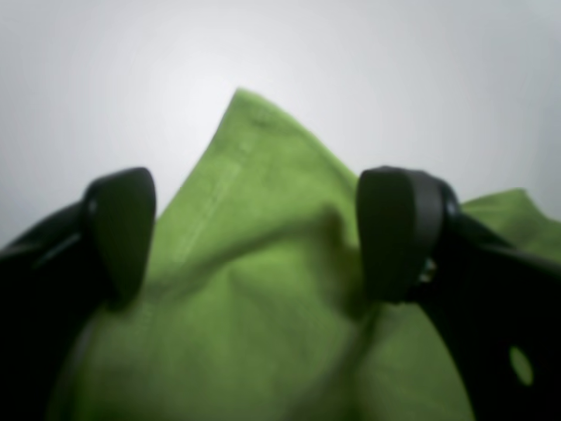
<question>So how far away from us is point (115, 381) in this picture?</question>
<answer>around 0.103 m</answer>
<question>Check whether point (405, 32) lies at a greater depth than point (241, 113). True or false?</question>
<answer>true</answer>
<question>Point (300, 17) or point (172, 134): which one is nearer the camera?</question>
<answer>point (172, 134)</answer>
